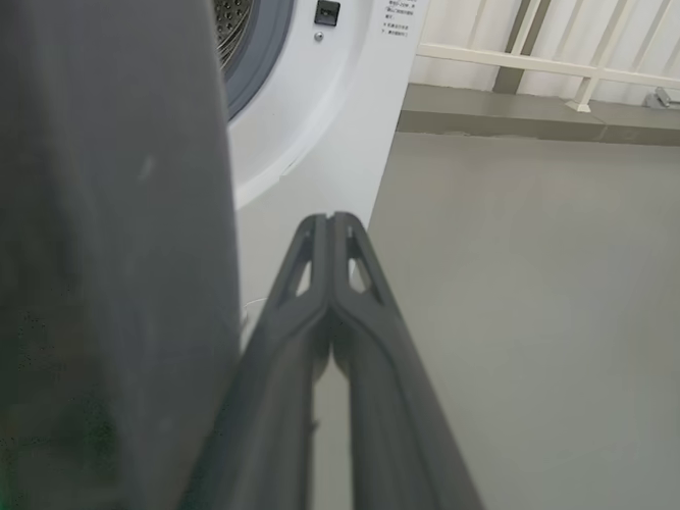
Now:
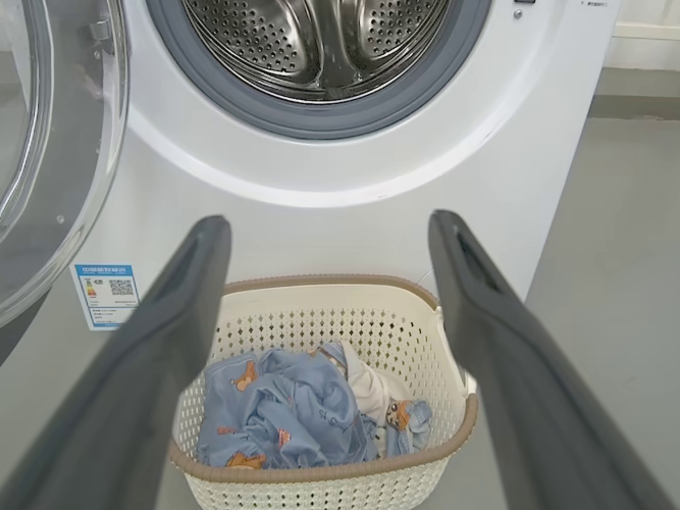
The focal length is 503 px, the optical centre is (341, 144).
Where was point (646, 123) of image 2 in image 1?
[455, 139]
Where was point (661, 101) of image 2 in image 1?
[467, 118]
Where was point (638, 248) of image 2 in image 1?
[444, 262]
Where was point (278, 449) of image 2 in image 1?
out of view
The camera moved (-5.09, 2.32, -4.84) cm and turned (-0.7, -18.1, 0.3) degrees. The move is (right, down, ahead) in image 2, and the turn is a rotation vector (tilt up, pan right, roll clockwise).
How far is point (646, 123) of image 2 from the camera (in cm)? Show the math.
In image 1: (455, 139)
Lens distortion: small
Corrected for the turn = (455, 139) rotated by (0.7, 18.1, -0.3) degrees = (642, 131)
Parallax in y = 131 - 123 = 8 px, too small to triangulate
Depth by eye ≈ 138.8 cm
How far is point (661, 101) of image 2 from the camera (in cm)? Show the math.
In image 1: (467, 118)
Lens distortion: small
Corrected for the turn = (467, 118) rotated by (0.7, 18.1, -0.3) degrees = (657, 106)
Parallax in y = 106 - 101 = 5 px, too small to triangulate
Depth by eye ≈ 141.5 cm
